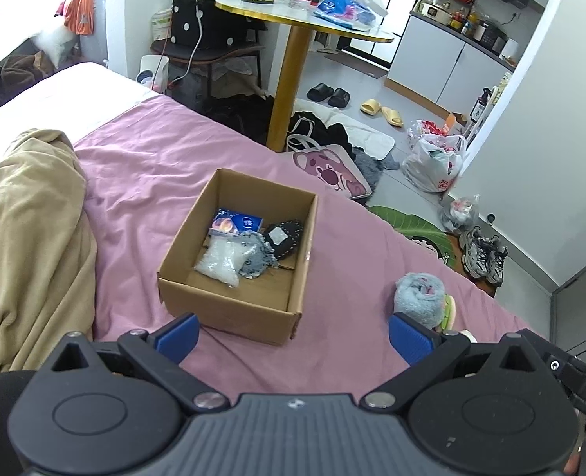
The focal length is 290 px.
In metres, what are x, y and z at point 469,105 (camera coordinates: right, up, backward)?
(1.323, 1.010, -1.733)

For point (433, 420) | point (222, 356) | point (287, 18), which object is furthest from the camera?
point (287, 18)

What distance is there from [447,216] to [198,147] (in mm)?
1047

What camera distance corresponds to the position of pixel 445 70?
5.533ft

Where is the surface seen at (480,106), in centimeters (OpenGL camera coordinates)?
(91.2, 65.2, -110.8)

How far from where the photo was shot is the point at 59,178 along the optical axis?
0.988 feet

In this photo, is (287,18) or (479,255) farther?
(479,255)

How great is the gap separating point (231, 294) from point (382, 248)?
24.2cm

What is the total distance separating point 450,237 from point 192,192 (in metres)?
1.088

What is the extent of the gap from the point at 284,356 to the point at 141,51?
1.386 meters

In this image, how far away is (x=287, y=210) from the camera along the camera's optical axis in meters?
0.408

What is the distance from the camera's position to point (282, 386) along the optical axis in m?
0.291

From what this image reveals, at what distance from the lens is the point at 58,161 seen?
307mm

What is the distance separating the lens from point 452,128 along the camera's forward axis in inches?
55.30

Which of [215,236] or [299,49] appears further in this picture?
[299,49]

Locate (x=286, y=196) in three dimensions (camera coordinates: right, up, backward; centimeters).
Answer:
(-0.9, 5.6, -39.3)

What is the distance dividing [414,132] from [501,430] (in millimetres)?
1635

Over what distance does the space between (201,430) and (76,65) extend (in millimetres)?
1188

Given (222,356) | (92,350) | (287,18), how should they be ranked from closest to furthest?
1. (92,350)
2. (222,356)
3. (287,18)

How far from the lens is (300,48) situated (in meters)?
0.749

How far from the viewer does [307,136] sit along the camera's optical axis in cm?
115.4

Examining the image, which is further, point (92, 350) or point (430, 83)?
point (430, 83)

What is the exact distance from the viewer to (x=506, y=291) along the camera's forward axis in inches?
40.64
